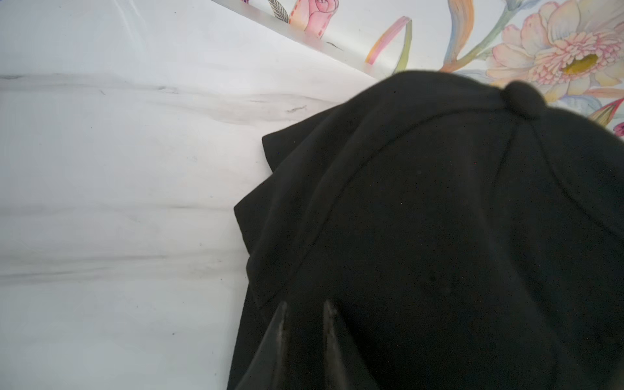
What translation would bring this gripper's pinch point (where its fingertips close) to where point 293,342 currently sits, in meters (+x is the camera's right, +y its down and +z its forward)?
(-0.007, 0.013, 0.002)

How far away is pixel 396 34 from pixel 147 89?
25.7 centimetres

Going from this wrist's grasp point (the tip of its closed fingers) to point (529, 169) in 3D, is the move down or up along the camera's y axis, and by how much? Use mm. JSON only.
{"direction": "up", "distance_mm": 56}

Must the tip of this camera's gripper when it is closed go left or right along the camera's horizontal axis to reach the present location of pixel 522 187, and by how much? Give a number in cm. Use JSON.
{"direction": "right", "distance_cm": 6.8}

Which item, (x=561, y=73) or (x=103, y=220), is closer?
(x=103, y=220)

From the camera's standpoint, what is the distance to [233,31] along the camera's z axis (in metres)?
0.228

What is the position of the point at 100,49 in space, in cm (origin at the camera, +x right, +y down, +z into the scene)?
(-18.0, -11.4, 18.9)

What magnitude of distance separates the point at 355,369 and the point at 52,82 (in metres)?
0.270

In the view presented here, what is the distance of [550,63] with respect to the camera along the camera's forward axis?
22.4 cm

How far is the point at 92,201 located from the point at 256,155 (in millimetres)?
113

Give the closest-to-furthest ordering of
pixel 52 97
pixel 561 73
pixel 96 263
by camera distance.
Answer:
1. pixel 96 263
2. pixel 52 97
3. pixel 561 73

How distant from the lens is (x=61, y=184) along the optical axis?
0.481 ft

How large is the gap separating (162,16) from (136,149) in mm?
141

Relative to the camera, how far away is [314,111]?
8.23 inches

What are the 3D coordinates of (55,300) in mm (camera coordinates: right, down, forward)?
(-145, 59, 125)

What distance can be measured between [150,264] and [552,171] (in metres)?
0.199

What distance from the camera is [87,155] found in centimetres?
15.7

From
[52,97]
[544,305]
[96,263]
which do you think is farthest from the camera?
[52,97]

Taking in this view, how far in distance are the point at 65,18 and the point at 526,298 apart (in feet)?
1.151

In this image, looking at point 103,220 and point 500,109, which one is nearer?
point 500,109

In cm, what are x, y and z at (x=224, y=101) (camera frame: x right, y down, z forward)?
(-7.6, -7.3, 19.5)

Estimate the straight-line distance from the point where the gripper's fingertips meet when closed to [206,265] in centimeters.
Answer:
8.6

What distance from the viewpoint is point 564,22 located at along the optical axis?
198 millimetres

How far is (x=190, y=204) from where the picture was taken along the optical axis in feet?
0.521

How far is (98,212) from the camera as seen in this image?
0.145 m

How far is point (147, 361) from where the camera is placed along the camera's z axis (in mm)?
124

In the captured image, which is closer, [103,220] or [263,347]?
[263,347]
